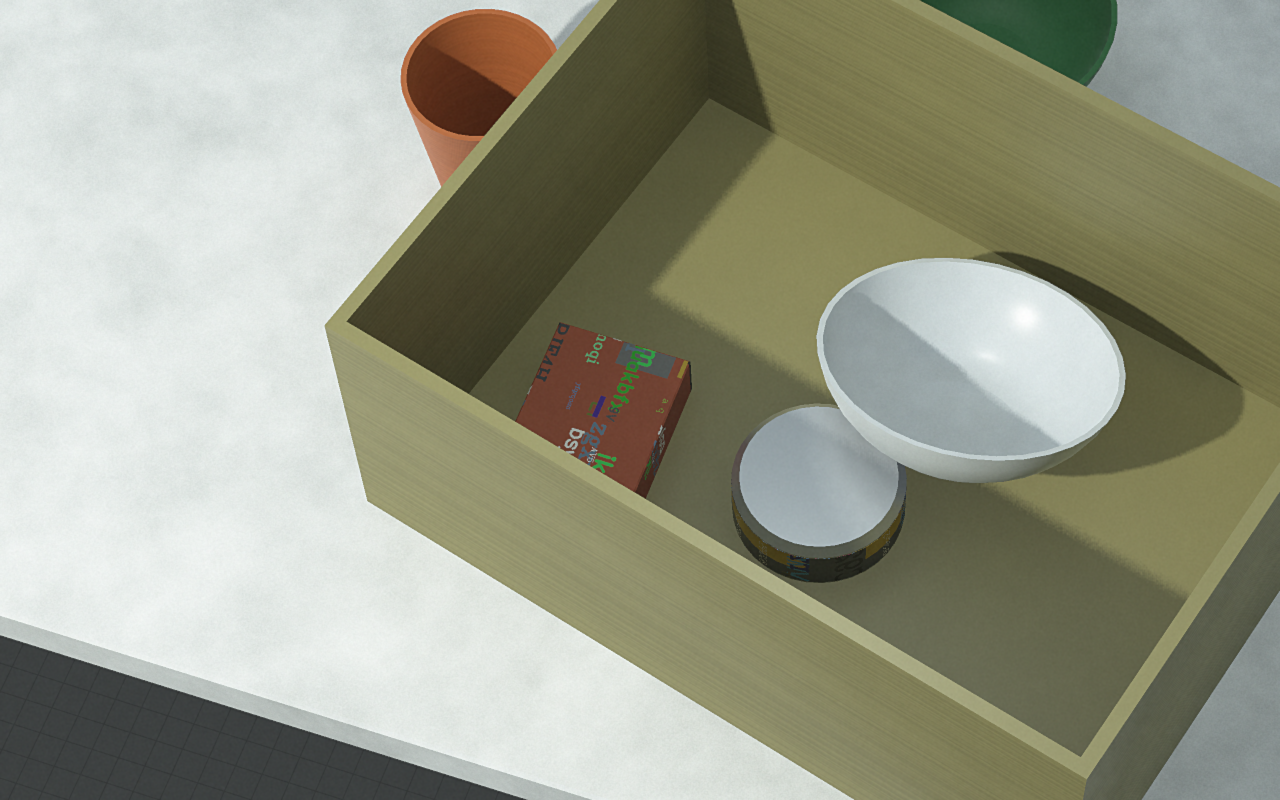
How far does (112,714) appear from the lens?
2.370 metres

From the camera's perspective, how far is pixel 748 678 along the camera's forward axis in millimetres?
1505

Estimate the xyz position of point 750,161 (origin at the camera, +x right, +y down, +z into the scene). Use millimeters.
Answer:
(58, -125, 1721)

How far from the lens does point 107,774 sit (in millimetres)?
2347

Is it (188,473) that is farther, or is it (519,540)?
(188,473)

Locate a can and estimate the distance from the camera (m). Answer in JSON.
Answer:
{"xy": [816, 496], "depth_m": 1.581}

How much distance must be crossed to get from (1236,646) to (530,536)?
1.111 feet

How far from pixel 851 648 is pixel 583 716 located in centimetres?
20.8

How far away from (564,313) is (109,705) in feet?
2.689

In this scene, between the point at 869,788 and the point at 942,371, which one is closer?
the point at 869,788

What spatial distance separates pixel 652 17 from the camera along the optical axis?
161.8 centimetres

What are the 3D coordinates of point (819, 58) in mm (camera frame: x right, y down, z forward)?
(90, -171, 1643)

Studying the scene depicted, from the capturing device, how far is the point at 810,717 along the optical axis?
149.6 centimetres

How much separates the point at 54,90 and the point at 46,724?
0.732 m

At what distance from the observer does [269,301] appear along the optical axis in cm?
169.4

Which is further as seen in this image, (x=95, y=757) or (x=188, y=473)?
(x=95, y=757)

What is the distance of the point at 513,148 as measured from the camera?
155.2 centimetres

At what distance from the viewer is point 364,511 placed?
5.351 ft

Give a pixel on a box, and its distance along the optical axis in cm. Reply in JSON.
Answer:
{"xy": [608, 403], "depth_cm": 161.9}
